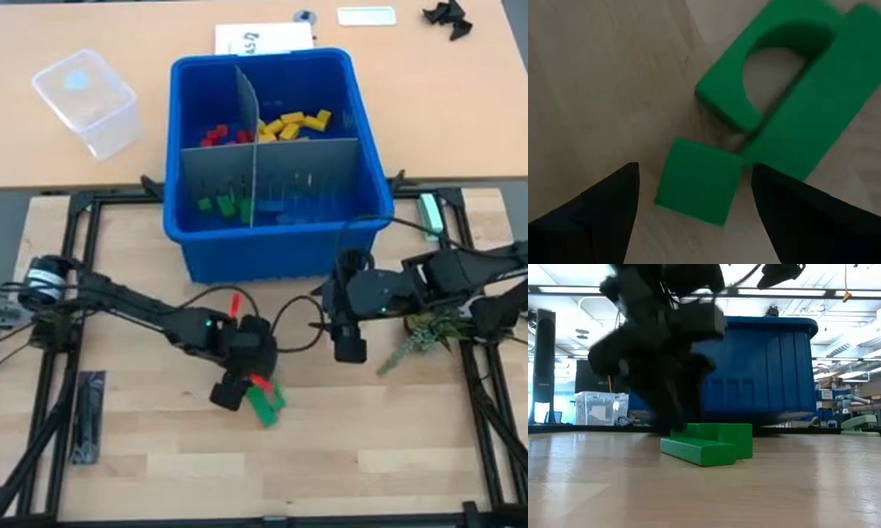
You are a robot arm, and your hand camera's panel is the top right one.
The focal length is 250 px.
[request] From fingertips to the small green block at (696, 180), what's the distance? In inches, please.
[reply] 0.3 in.
